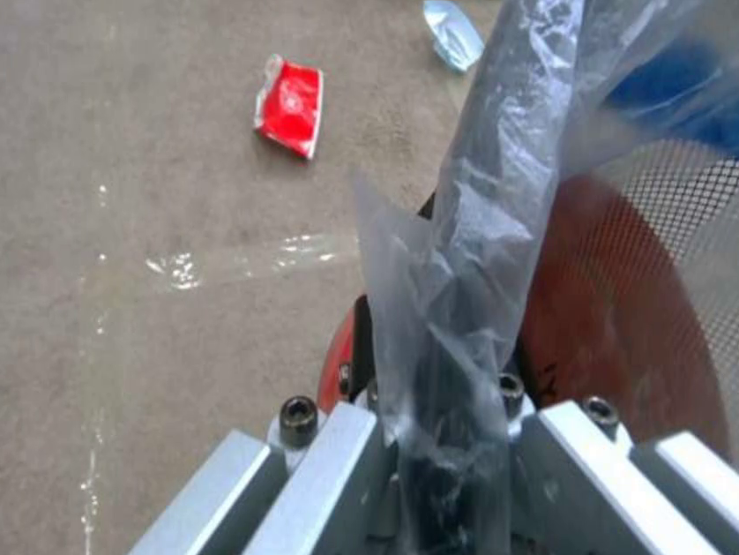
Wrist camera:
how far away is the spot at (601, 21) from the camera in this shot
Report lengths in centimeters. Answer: I'd say 11.3 cm.
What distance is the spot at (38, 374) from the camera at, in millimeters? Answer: 492 mm from the camera.
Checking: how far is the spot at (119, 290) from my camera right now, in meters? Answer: I'd say 0.548 m.
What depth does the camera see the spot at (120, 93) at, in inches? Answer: Somewhere near 26.5 in.
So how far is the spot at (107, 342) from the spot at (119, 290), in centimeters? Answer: Just about 5.4 cm.
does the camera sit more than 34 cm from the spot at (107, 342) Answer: yep
